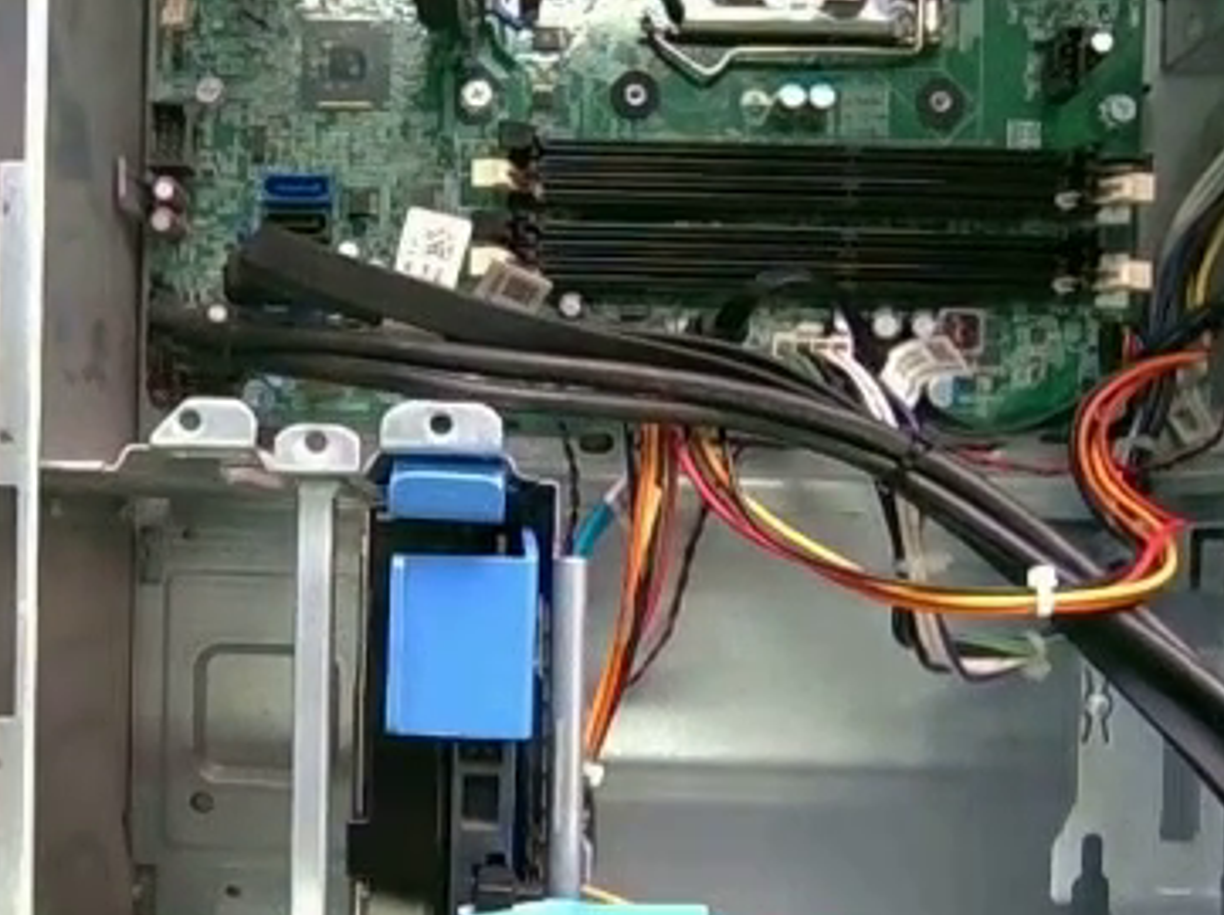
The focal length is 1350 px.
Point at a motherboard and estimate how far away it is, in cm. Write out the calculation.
Pixel: (751, 35)
Edges: (153, 64), (1139, 84)
Apparent size = √((1139 - 153)² + (84 - 64)²) = 986 px
Real size ≈ 24.4 cm
Depth = focal length × real size / apparent size = 1350 × 24.4 / 986 = 33.4 cm
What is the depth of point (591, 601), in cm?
35.0
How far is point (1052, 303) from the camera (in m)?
0.33
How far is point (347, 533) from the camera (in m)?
0.20
